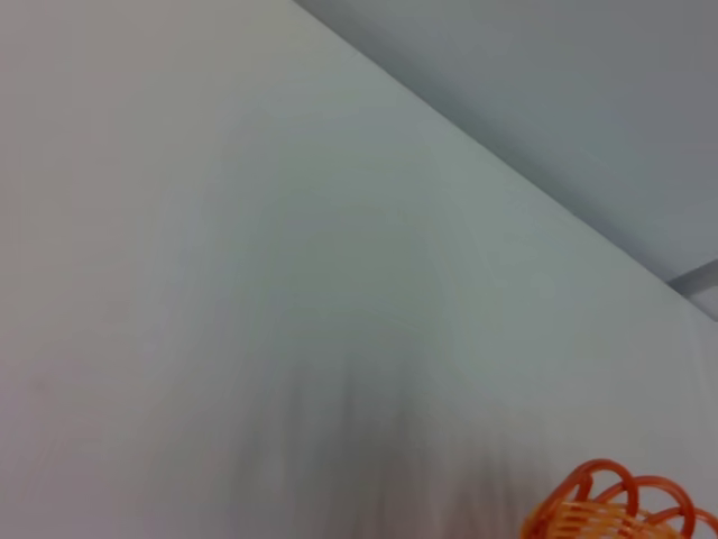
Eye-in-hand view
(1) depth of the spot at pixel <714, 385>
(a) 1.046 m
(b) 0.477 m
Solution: (b)
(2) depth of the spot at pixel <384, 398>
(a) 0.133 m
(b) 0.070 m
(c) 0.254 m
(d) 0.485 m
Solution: (c)
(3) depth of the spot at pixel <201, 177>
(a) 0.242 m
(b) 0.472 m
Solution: (a)
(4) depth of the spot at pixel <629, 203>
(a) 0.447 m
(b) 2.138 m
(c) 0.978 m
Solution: (a)
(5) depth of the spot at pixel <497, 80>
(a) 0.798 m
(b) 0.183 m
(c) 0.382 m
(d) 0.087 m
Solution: (c)
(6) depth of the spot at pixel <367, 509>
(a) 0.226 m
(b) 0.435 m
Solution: (a)
